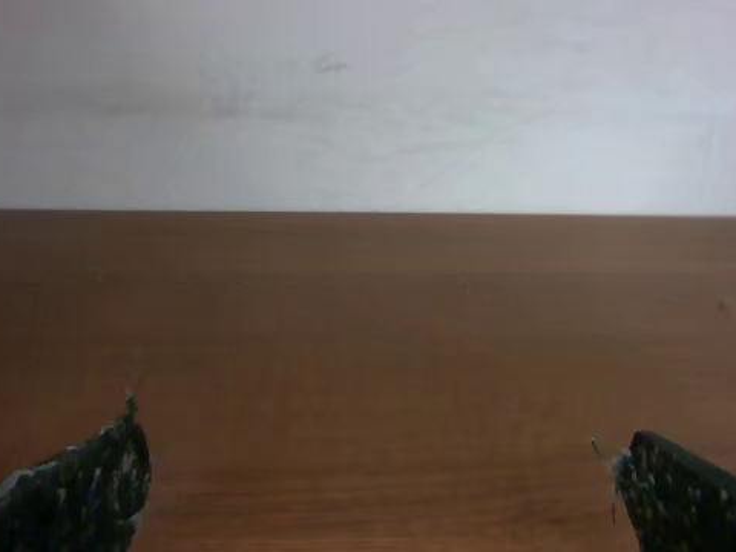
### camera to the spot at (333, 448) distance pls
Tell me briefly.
Around 0.308 meters.

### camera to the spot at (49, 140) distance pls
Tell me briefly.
Around 0.589 meters.

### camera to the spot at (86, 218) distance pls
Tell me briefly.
Around 0.610 meters.

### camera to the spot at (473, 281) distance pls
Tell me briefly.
Around 0.480 meters.

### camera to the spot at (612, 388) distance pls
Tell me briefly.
Around 0.349 meters.

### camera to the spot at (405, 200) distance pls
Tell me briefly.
Around 0.616 meters.

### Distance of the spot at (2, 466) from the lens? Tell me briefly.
Depth: 0.300 meters.

